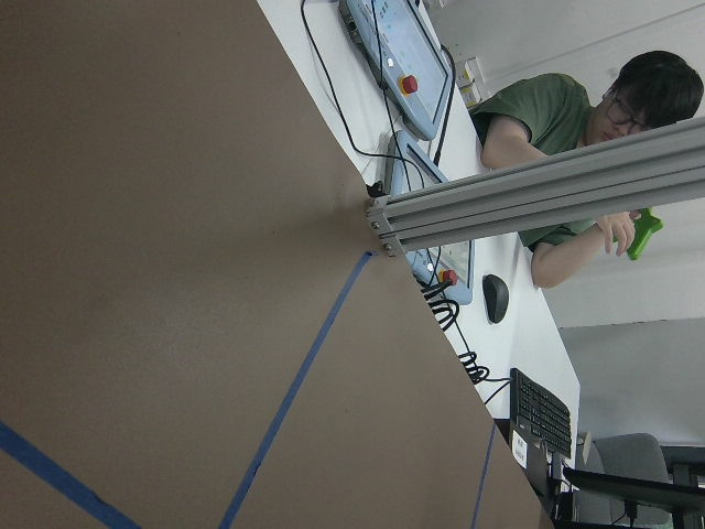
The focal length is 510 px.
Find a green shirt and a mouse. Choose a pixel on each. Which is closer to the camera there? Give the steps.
Green shirt: at (549, 101), depth ≈ 125.7 cm
Mouse: at (496, 289), depth ≈ 111.1 cm
Depths: 111.1 < 125.7
Answer: mouse
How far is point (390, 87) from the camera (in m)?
0.85
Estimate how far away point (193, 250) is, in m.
0.38
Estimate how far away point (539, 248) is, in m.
1.44
